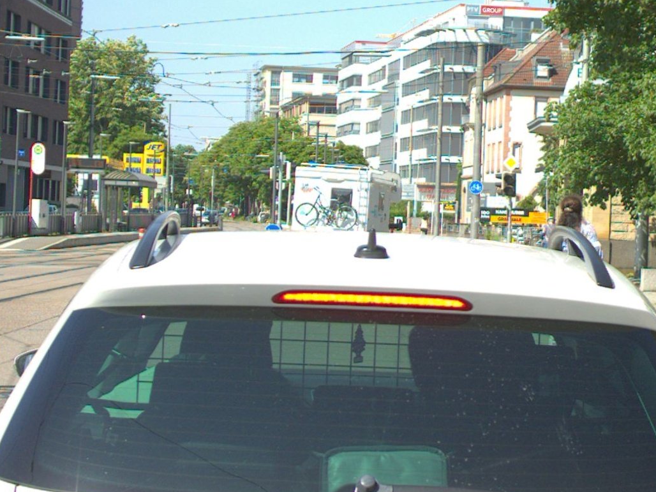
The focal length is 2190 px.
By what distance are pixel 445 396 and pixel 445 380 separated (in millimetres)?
43

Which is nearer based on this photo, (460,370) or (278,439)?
(278,439)

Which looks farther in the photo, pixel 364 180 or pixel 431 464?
pixel 364 180

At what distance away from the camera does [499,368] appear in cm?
371

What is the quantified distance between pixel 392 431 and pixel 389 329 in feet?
0.68

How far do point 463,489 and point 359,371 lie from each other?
0.94ft

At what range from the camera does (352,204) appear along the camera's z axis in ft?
207

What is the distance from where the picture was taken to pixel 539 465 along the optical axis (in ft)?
12.2

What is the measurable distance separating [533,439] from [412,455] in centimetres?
22

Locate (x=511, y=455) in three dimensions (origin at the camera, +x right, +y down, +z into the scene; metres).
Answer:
(0.32, 0.37, 3.85)

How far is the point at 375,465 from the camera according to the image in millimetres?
3876

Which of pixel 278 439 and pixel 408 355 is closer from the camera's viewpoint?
pixel 278 439

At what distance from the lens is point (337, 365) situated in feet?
13.2

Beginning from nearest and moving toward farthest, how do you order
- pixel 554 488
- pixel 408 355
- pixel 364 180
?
pixel 554 488
pixel 408 355
pixel 364 180

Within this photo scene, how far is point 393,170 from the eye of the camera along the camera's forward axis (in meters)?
64.3

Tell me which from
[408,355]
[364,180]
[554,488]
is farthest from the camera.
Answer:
[364,180]

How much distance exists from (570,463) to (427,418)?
0.26m

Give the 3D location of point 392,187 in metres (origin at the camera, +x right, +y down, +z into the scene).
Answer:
(1.89, -1.71, 64.04)

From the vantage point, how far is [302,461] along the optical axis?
3833 mm

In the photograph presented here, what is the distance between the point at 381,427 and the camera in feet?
12.2

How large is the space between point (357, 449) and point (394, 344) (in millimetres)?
271

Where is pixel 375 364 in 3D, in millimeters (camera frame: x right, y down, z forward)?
(84, 208, 3877)

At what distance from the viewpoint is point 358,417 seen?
12.0ft
